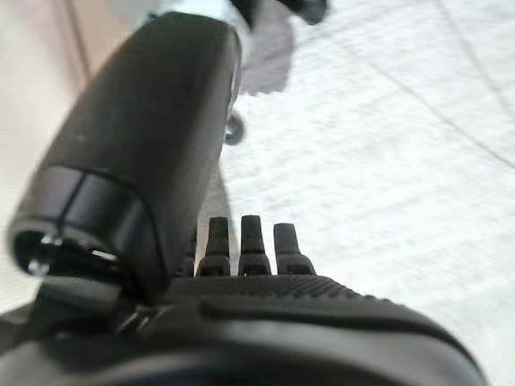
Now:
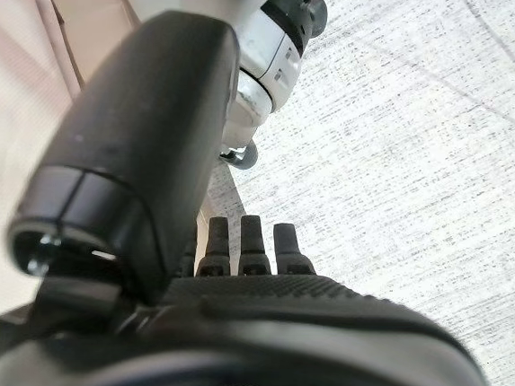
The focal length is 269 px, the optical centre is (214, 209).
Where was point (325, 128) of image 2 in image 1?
[311, 118]
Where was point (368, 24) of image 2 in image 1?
[367, 23]
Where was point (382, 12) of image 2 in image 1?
[381, 13]
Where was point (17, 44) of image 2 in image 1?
out of view
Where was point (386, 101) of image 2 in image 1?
[372, 101]
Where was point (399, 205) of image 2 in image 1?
[367, 200]
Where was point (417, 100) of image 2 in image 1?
[400, 103]
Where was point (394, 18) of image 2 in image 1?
[391, 21]
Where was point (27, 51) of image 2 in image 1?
out of view
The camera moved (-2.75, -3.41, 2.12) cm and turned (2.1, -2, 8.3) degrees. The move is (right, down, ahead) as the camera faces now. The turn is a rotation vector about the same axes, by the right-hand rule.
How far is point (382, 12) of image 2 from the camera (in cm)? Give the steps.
In image 1: (381, 13)
Lens distortion: small
Without the rotation = (381, 13) rotated by (-2.1, 2, -8.3) degrees = (360, 2)
Parallax in x = 360 - 382 = -22 px
Pixels from centre = 360 - 214 = 146 px
Depth = (focal length * move right - pixels from centre * move ahead) / parallax = (269 * (-2.75) - 146 * 2.12) / (-22) = (-739.75 - 309.52) / (-22) = -1049.27 / (-22) = 47.7 cm
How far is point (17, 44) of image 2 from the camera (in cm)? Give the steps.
In image 1: out of view, so can't triangulate
Depth by eye ≈ 25.8 cm
